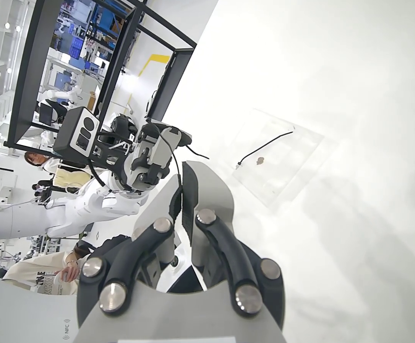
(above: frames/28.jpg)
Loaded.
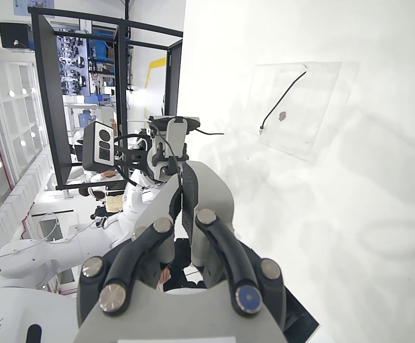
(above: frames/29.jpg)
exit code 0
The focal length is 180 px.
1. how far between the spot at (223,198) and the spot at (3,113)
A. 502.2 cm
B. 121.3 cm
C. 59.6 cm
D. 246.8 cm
A.
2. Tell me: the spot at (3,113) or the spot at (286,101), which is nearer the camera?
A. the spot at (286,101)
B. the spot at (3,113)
A.
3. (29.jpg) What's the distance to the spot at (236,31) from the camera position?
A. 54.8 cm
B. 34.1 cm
B.
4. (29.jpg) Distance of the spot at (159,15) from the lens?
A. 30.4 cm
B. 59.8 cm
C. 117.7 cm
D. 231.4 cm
D.
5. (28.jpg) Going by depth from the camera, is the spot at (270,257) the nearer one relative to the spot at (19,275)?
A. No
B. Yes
B.
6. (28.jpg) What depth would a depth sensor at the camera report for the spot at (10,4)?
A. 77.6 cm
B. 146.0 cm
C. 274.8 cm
C.
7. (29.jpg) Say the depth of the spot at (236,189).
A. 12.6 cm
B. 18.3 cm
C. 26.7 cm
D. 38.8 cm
D.
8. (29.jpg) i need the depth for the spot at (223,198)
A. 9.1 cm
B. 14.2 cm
A.
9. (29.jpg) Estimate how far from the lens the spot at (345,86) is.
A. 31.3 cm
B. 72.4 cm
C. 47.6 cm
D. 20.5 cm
D.
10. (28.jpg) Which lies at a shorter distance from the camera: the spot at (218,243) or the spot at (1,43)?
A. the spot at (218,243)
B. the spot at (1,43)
A.
